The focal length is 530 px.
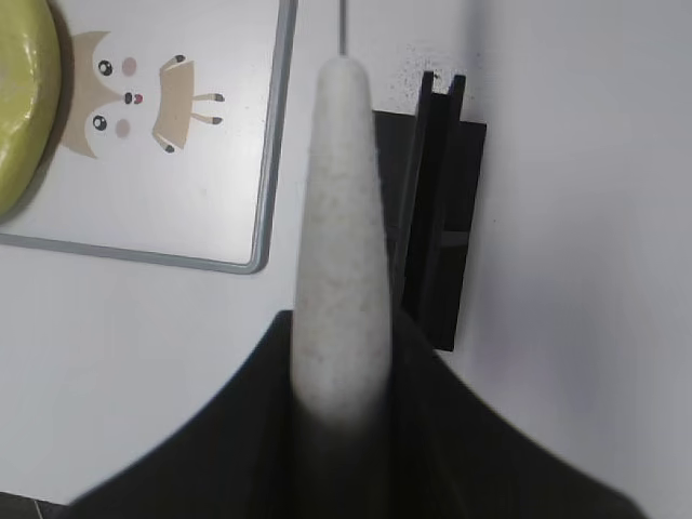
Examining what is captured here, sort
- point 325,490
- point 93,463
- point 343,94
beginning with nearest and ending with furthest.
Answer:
point 325,490
point 343,94
point 93,463

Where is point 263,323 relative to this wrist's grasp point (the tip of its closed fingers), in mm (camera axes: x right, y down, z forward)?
(-60, 35, 260)

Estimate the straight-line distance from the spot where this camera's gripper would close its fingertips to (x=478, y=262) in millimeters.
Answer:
261

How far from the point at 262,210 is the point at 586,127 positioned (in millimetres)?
226

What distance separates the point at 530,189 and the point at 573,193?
0.028 meters

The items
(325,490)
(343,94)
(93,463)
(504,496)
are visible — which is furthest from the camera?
(93,463)

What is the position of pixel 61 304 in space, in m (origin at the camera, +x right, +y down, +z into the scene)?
(-0.211, 0.048, 0.394)

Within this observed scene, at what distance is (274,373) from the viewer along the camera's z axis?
0.291ft

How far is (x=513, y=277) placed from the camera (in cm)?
36.4

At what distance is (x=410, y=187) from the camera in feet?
0.799

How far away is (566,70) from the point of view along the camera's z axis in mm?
355

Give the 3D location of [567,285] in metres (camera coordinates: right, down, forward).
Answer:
(0.148, 0.032, 0.361)

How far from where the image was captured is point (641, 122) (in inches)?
13.84

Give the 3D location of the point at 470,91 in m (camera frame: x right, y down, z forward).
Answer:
(0.083, -0.100, 0.361)

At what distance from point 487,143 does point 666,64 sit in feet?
0.406

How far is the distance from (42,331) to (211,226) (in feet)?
0.497

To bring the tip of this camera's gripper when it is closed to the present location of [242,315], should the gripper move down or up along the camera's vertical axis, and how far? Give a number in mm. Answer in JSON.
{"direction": "down", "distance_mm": 29}

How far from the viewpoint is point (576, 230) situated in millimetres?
358

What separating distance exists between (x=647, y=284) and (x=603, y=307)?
3.1 cm

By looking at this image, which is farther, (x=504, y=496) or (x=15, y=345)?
(x=15, y=345)

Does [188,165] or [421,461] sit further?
[188,165]

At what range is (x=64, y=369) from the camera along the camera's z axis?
0.396 meters

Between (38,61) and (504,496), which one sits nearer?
(504,496)

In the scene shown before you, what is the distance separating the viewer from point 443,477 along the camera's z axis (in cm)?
6.2

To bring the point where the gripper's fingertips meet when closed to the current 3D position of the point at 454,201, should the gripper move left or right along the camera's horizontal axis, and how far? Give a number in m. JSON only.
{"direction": "right", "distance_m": 0.074}

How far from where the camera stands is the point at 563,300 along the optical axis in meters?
0.361

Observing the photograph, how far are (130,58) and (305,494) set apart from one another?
366mm
